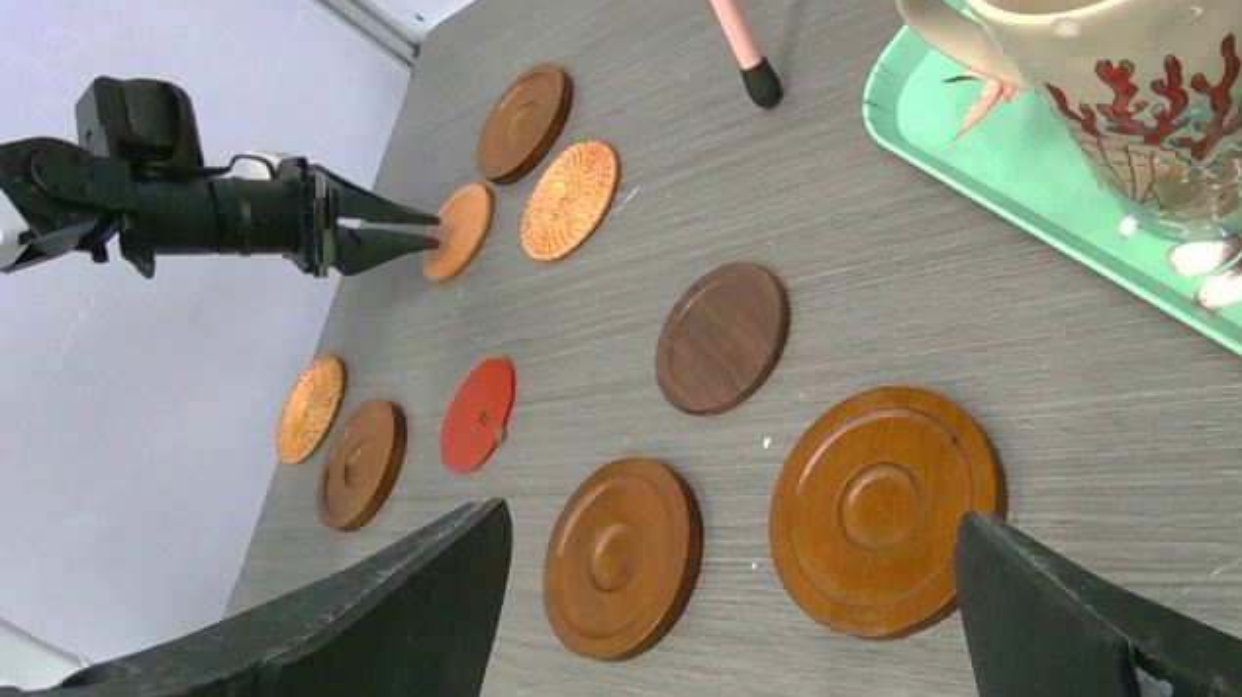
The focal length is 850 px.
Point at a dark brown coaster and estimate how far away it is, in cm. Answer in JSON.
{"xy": [721, 339], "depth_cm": 46.2}
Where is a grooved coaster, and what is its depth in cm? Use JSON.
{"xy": [890, 470], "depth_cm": 36.7}
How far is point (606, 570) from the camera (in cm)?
45.6
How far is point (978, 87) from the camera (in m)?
0.412
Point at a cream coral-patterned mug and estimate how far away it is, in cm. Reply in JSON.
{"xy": [1166, 49], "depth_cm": 22.6}
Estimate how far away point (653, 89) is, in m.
0.603
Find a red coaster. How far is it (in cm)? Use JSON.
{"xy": [478, 412], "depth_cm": 59.7}
